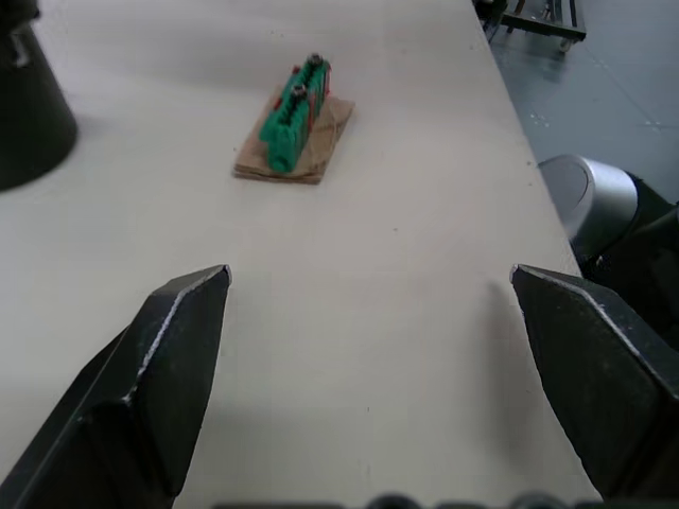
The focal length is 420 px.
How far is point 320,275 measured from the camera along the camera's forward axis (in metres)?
0.110

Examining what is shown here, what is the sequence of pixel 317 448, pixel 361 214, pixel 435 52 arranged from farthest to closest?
1. pixel 435 52
2. pixel 361 214
3. pixel 317 448

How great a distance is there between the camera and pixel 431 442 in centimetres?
8.5

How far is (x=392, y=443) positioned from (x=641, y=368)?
1.86 inches

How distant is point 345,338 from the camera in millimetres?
99

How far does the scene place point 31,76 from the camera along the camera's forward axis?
11.3 cm

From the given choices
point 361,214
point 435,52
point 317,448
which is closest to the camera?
point 317,448

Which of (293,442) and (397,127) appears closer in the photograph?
(293,442)

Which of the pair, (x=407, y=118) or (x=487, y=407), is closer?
(x=487, y=407)

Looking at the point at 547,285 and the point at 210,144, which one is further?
the point at 210,144

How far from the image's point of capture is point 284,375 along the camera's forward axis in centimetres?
9.2

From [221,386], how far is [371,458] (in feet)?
0.114

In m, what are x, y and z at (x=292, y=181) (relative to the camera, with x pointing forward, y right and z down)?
(0.132, -0.015, -0.022)

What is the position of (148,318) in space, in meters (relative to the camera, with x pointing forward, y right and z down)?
(0.070, -0.032, 0.012)

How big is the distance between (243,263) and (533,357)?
0.250 feet

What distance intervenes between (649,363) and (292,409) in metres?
0.064

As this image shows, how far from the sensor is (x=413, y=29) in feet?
0.693

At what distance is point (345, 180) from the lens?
0.442 feet

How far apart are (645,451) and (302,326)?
0.223ft

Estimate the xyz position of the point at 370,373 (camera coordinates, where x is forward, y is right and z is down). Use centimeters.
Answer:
(9.4, 0.7, 2.8)

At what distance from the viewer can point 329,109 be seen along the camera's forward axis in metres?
0.154

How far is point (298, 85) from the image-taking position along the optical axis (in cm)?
13.7

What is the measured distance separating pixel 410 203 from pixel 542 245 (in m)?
0.042
